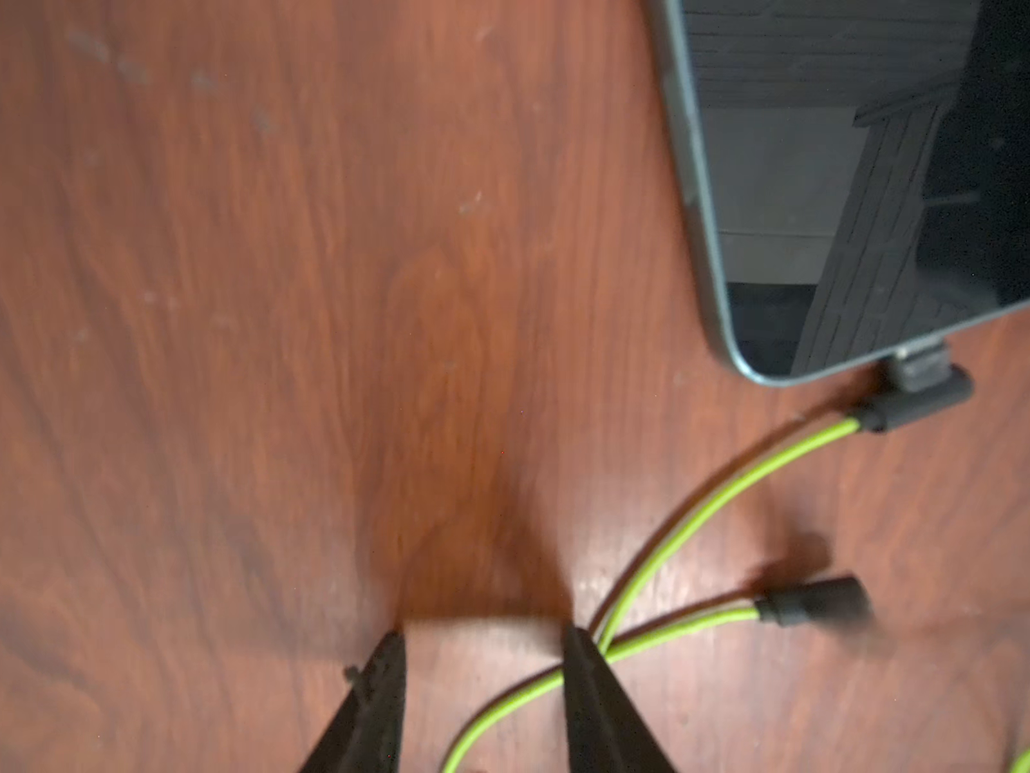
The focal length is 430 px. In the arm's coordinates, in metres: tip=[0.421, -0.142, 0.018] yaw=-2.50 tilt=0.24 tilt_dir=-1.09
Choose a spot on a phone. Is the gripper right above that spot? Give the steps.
Phone: at (893, 138)
Spot straight below the gripper: (487, 629)
Offset right in the picture ≈ 0.071 m
Offset up in the picture ≈ 0.095 m
Picture right, in the arm's axes = (cos(yaw), sin(yaw)) = (cos(-2.50), sin(-2.50)) = (-0.801, -0.598)
Picture up, in the arm's axes = (-sin(yaw), cos(yaw)) = (0.598, -0.801)
Move = offset right * picture right + offset up * picture up = 0.071 * (-0.801, -0.598) + 0.095 * (0.598, -0.801) = (0.000, -0.119) m
Target = tip + move = (0.421, -0.142) + (0.000, -0.119) = (0.421, -0.261) m
Length of the move = sqrt(0.000^2 + (-0.119)^2) = 0.119 m
Lined up (within 0.02 m)? 0.119 >= 0.02, so no
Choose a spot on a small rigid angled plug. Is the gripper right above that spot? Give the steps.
Small rigid angled plug: at (833, 602)
Spot straight below the gripper: (487, 629)
Offset right in the picture ≈ 0.078 m
Offset up in the picture ≈ 0.007 m
Picture right, in the arm's axes = (cos(yaw), sin(yaw)) = (cos(-2.50), sin(-2.50)) = (-0.801, -0.598)
Picture up, in the arm's axes = (-sin(yaw), cos(yaw)) = (0.598, -0.801)
Move = offset right * picture right + offset up * picture up = 0.078 * (-0.801, -0.598) + 0.007 * (0.598, -0.801) = (-0.058, -0.052) m
Target = tip + move = (0.421, -0.142) + (-0.058, -0.052) = (0.363, -0.194) m
Length of the move = sqrt((-0.058)^2 + (-0.052)^2) = 0.078 m
Lined up (within 0.02 m)? 0.078 >= 0.02, so no
